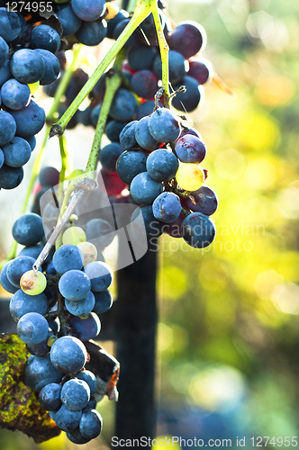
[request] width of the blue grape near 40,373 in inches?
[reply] 0.6 inches
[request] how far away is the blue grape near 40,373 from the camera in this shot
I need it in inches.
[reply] 8.4 inches
